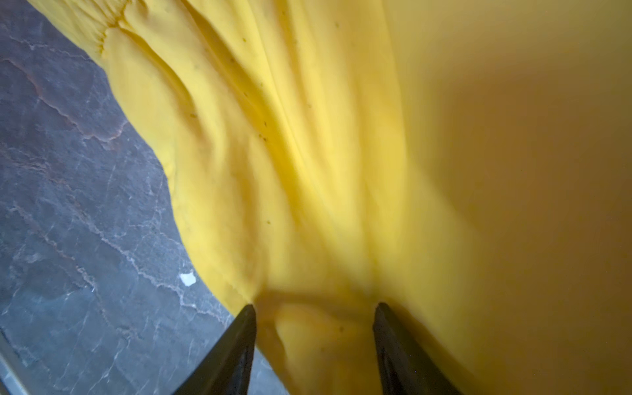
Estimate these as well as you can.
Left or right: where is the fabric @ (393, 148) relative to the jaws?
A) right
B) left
A
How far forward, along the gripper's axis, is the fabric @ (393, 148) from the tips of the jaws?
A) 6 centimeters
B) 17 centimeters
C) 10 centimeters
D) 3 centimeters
D
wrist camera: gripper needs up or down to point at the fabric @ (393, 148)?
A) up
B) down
A
